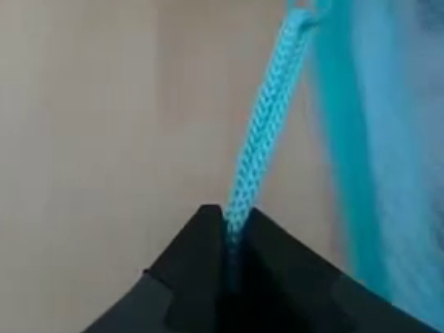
(1) Distance of the surface at (x=360, y=104) from camera < 0.057 m?
Solution: No
(2) How distant is the surface at (x=8, y=302) from the zip slider at (x=311, y=5)? Use a full sentence.
Solution: The distance separating the zip slider at (x=311, y=5) and the surface at (x=8, y=302) is roughly 0.112 m.
(3) The surface at (x=329, y=304) further away than the zip slider at (x=311, y=5)?
Solution: No
(4) Assess if the surface at (x=273, y=229) is at a larger distance from the camera than the surface at (x=8, y=302).
Solution: No
(5) the depth at the surface at (x=384, y=59)? Use a full sentence.
Solution: The surface at (x=384, y=59) sits 0.141 m from the camera.
(6) Check whether the distance from the camera to the surface at (x=49, y=205) exceeds 0.26 m.
Solution: No
(7) Distance from the surface at (x=329, y=304) to the surface at (x=132, y=229)? Use a full sentence.
Solution: The vector from the surface at (x=132, y=229) to the surface at (x=329, y=304) has a length of 0.078 m.
(8) what depth is the surface at (x=132, y=229) at
Use a full sentence.
Solution: The surface at (x=132, y=229) has a depth from the camera of 0.137 m.
